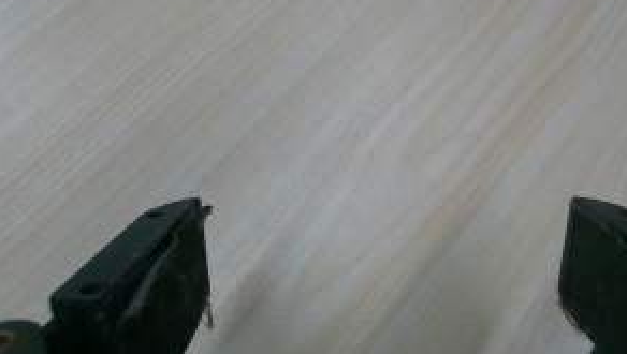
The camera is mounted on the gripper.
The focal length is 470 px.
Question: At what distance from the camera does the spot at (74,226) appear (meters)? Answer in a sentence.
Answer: From the lens, the spot at (74,226) is about 0.132 meters away.

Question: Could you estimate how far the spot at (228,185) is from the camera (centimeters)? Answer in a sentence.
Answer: The camera sees the spot at (228,185) at a depth of 13.5 centimeters.

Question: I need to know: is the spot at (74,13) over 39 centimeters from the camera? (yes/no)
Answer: no

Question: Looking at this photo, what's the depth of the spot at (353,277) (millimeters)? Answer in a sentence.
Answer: The estimated depth of the spot at (353,277) from the camera is 122 millimeters.

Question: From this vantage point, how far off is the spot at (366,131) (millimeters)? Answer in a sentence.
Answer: The z-distance from the camera to the spot at (366,131) is 140 millimeters.

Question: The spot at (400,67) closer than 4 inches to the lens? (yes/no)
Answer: no

